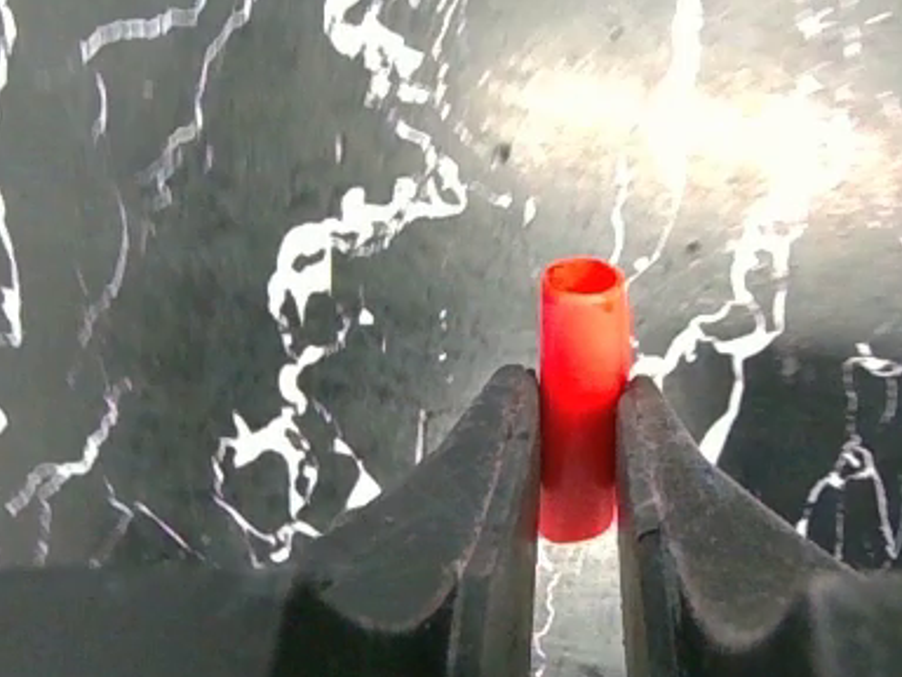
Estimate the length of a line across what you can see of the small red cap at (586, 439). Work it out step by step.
True span ≈ 4.0 cm
Endpoints: (586, 257), (586, 539)
Apparent span = 539 − 257 = 282 px
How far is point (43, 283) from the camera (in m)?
0.280
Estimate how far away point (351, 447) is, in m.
0.295
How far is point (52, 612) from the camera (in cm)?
3.3
